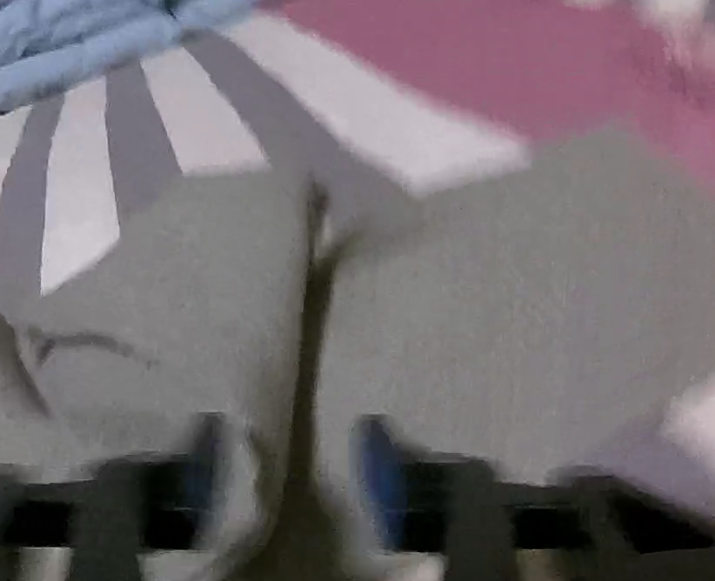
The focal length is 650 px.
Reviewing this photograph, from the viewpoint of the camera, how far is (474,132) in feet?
1.197

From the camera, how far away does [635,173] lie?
0.950 ft

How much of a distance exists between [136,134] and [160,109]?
1.87 inches

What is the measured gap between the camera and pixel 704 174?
0.952 ft

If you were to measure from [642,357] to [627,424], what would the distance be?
29mm

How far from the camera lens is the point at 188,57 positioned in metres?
0.656

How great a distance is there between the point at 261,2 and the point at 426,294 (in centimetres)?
65.0

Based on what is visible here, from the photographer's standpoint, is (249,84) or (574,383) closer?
(574,383)

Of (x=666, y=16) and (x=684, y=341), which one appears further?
(x=666, y=16)

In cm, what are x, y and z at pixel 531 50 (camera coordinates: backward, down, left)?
(-45.8, -18.0, -13.5)

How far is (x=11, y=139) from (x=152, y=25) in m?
0.251

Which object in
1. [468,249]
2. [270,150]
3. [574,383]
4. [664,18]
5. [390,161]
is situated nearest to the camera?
[574,383]

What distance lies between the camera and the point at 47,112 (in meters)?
0.654

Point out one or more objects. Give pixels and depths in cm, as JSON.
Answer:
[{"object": "pants", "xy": [511, 297], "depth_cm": 24.3}]

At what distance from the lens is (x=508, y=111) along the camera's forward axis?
0.378m

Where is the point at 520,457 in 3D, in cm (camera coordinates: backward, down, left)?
(-18.8, 5.0, -5.0)

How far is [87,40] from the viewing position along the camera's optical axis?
728 millimetres

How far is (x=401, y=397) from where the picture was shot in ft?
0.711
